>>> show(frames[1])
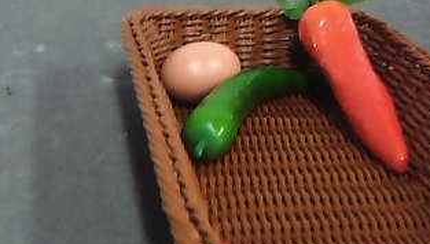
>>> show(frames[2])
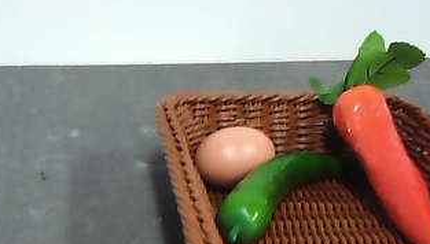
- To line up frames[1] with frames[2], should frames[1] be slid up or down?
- down
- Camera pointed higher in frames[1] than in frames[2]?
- no
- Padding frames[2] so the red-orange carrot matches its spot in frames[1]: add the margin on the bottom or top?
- bottom
